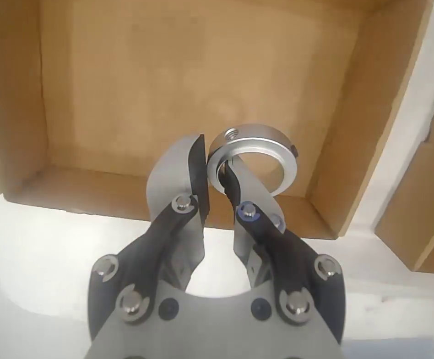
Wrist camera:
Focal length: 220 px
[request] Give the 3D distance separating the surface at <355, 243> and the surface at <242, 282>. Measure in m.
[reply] 0.166 m
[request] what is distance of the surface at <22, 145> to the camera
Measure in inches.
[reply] 7.5 in
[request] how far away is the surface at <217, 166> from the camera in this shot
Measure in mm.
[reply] 133 mm
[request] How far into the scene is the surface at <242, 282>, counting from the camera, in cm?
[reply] 32.6 cm
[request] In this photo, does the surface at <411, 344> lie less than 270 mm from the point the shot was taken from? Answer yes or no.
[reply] No
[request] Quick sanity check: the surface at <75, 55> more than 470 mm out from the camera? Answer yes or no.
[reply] No
